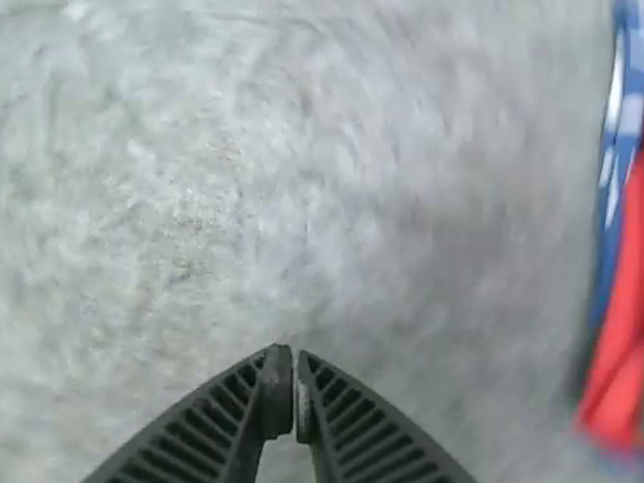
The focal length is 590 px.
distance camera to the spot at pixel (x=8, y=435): 14 cm
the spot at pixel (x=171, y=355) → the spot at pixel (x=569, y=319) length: 12 cm
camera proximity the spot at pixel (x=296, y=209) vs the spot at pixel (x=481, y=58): The spot at pixel (x=296, y=209)
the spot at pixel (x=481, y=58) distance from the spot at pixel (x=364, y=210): 8 cm
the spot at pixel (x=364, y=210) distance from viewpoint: 18 cm
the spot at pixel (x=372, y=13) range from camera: 20 cm
